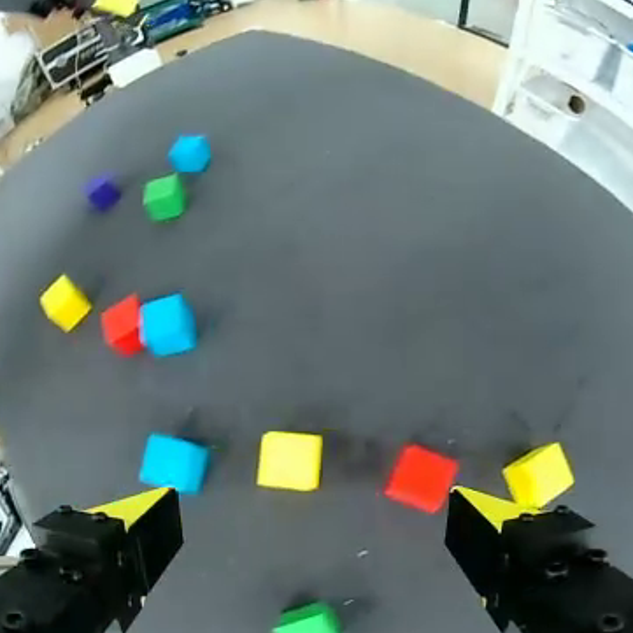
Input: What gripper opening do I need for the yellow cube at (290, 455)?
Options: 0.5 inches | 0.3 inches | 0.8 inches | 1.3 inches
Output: 1.3 inches
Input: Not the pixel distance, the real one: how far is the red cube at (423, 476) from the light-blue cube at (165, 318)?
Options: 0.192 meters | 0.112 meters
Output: 0.192 meters
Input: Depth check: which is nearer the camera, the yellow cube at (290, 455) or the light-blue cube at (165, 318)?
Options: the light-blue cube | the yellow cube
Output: the yellow cube
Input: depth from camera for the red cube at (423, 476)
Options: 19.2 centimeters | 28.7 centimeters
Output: 19.2 centimeters
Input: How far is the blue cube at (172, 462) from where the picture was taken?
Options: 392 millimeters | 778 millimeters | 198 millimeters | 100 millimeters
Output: 198 millimeters
